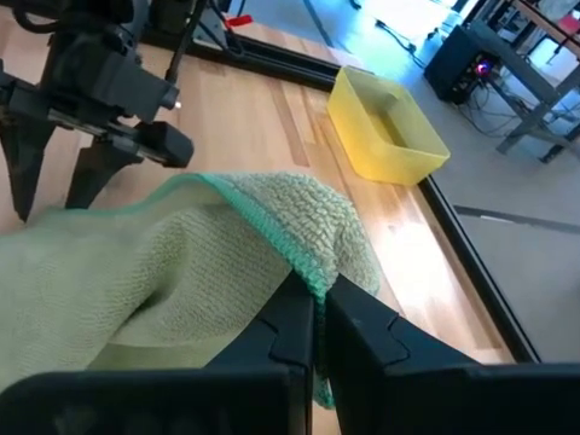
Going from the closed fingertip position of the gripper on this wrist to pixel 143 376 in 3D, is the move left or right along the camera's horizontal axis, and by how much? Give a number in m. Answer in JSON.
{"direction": "left", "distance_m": 0.022}

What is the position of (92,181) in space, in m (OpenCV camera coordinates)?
(-0.149, -0.027, 0.294)

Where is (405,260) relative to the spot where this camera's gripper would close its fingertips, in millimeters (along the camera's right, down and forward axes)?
(127, 32, 357)

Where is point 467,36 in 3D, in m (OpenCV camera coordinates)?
(1.432, -1.461, 3.174)

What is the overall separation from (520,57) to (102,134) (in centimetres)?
353.3

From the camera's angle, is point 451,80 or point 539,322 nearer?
point 539,322

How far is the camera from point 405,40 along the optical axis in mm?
3879

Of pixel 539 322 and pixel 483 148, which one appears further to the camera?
pixel 483 148

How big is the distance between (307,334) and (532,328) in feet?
7.49

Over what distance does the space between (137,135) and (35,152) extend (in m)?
0.08

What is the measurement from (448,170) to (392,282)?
94.67 inches

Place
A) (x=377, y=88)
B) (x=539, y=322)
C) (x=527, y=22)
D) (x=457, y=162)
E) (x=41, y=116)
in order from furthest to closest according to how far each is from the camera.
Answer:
(x=527, y=22)
(x=457, y=162)
(x=539, y=322)
(x=377, y=88)
(x=41, y=116)

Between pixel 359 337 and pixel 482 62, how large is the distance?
3.69 metres

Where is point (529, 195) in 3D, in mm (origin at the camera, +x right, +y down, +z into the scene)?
(1762, -164, 2892)

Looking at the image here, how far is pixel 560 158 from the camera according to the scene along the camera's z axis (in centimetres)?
362.4

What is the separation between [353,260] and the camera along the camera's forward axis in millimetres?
107

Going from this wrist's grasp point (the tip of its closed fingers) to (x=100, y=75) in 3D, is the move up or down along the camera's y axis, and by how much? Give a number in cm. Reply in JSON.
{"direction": "up", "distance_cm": 10.8}

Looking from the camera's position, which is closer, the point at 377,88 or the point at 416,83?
the point at 377,88

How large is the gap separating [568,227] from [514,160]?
67.6cm

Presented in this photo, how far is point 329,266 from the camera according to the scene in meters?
0.10

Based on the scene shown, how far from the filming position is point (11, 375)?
0.21 meters

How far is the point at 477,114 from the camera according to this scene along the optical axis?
3468mm

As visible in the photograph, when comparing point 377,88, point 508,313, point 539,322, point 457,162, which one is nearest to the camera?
point 508,313

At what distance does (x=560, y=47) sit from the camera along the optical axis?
2.96m

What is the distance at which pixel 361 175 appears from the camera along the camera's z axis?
0.54 m

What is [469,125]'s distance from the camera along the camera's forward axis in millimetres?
3263

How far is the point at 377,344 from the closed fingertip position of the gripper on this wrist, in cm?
4.5
